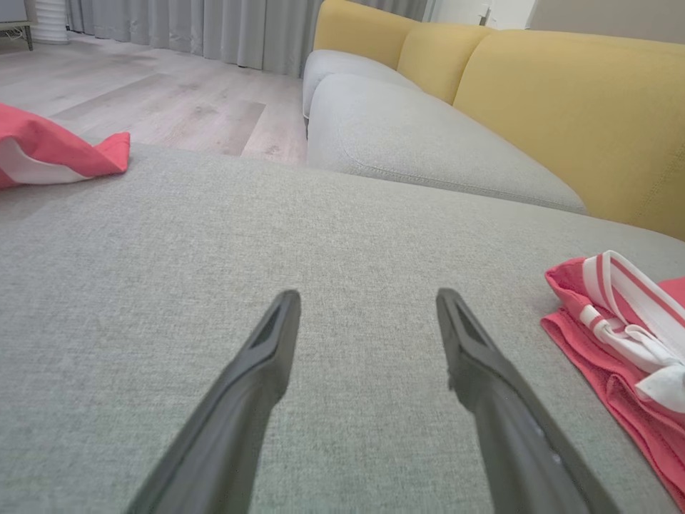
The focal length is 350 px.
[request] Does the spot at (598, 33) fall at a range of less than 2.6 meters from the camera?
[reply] Yes.
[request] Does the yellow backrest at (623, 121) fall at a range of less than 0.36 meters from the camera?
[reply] No.
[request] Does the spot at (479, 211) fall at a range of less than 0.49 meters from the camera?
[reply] Yes.
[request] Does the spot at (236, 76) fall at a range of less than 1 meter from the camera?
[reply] No.
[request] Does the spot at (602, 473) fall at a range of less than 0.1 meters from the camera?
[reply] No.
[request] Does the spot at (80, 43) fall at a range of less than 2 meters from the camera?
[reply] No.
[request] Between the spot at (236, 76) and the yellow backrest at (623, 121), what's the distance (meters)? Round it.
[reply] 2.8
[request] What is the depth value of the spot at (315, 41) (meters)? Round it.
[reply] 2.6
